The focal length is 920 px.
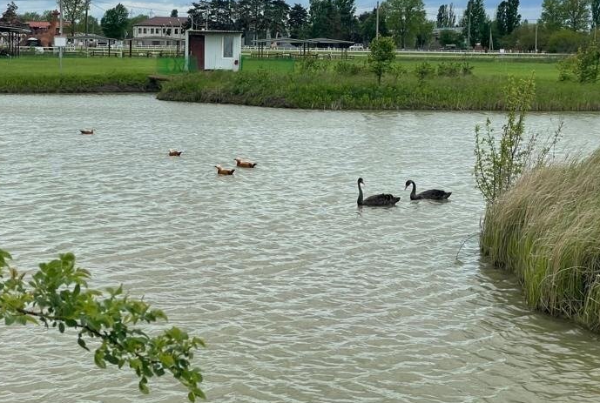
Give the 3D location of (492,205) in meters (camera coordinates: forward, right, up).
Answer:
(14.01, 2.90, -0.06)

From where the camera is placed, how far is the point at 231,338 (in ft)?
32.0

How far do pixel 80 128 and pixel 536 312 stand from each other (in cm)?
2408

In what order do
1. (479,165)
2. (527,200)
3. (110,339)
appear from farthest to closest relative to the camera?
(479,165)
(527,200)
(110,339)

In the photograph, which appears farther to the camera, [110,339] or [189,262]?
[189,262]

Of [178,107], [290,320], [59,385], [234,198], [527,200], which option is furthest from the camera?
[178,107]

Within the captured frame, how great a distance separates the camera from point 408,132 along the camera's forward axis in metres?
32.4

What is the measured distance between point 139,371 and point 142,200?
1411 cm

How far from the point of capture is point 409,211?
17.3 m

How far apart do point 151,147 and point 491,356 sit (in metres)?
18.5

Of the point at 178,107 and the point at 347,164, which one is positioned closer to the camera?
the point at 347,164

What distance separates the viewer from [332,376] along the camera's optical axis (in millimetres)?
8866

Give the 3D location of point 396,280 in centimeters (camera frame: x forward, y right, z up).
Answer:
(1229, 128, -105)

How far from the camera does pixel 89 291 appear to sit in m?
3.70

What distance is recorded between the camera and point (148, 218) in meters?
15.8

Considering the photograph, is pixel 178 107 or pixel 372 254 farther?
pixel 178 107

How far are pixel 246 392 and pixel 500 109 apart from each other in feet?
121

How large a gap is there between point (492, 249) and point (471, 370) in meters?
4.45

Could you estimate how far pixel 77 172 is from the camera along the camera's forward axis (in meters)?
21.3

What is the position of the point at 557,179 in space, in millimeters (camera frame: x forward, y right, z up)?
(12701, 3524, 300)

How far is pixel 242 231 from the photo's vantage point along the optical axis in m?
15.1

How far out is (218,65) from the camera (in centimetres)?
5493

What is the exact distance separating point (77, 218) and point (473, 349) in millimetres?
8135
